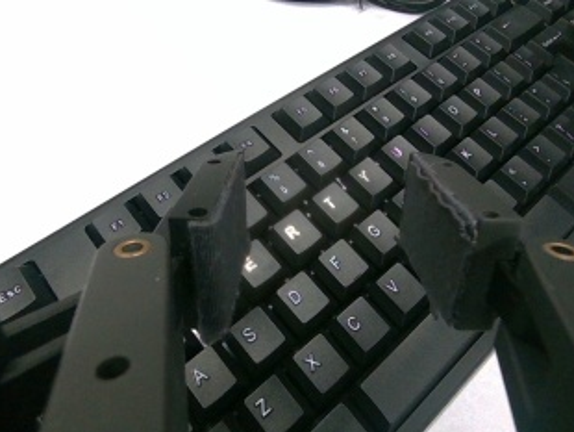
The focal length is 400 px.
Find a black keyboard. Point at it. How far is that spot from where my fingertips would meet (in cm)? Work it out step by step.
Where the fingertips would meet: at (316, 205), depth ≈ 10.8 cm
Black keyboard: at (493, 88), depth ≈ 18.8 cm
Ahead = object depth - fingertip depth = 18.8 - 10.8 = 8.0 cm
Right of the fingertips ≈ 8.7 cm
Down from the fingertips ≈ -5.9 cm
Straight-line distance = √(ahead² + right² + down²) = √(8.0² + 8.7² + (-5.9)²) = 13.2 cm
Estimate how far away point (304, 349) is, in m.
0.124
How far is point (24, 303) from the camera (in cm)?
12.3
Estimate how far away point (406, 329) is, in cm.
13.5
